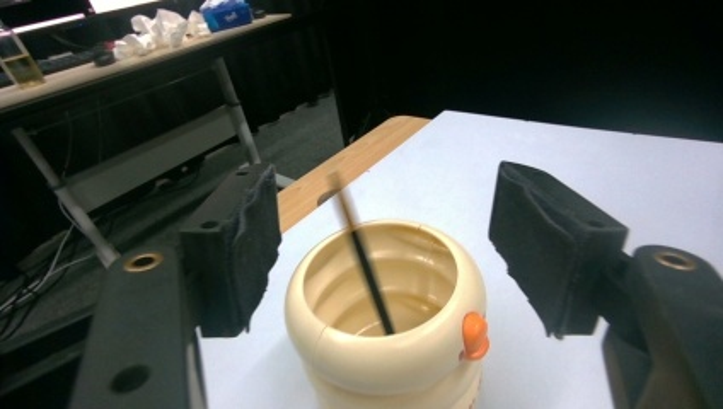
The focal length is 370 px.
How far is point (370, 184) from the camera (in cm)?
44.7
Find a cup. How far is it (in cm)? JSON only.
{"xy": [413, 368], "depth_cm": 15.8}
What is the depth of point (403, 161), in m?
0.48
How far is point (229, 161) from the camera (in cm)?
215.5
